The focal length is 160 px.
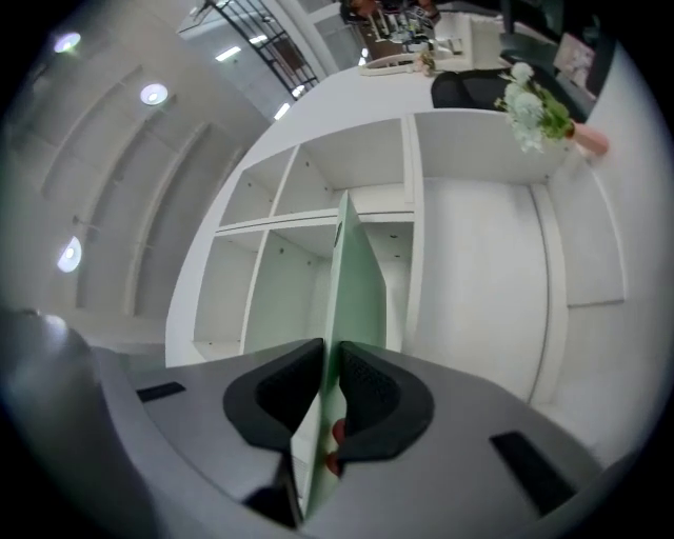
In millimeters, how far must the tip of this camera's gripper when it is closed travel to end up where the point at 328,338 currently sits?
5

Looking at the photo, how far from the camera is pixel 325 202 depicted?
22.73 inches

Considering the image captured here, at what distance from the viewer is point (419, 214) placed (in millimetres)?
220

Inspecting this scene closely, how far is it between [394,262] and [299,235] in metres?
0.274

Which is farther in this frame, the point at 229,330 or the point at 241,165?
the point at 241,165

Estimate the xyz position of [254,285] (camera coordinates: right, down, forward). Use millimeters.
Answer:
(-184, 46, 336)

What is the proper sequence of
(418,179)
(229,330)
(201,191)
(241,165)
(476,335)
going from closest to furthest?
(418,179)
(476,335)
(229,330)
(241,165)
(201,191)

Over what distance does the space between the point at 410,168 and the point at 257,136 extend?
6.153 meters

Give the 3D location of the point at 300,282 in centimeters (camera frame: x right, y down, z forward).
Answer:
(-10.8, 5.3, 48.4)

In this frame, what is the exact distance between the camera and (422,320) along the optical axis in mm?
383

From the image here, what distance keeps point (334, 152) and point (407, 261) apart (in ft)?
1.301

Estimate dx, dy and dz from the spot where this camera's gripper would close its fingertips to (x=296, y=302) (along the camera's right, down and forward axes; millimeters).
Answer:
(-113, 61, 364)

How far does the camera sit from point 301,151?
16.68 inches

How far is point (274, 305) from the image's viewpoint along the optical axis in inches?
15.42

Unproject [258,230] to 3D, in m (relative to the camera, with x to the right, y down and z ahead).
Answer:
(-0.196, -0.090, 0.377)

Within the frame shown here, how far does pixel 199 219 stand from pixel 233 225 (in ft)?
16.304

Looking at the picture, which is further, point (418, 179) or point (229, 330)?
point (229, 330)

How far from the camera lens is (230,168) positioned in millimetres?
4158

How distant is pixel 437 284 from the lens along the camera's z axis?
38.9 cm

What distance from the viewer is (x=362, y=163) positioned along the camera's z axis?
459mm

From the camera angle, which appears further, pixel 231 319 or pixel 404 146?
pixel 231 319

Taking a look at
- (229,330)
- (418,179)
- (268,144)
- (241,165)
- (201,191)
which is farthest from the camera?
(201,191)

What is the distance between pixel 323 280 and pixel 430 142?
1.762 feet

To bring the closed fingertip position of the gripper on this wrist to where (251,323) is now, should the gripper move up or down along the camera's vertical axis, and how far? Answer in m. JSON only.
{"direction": "down", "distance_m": 0.081}

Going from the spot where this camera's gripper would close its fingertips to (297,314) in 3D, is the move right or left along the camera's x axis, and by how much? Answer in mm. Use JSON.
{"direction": "left", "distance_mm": 112}

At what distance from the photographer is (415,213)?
223 mm

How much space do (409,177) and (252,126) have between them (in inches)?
239.52
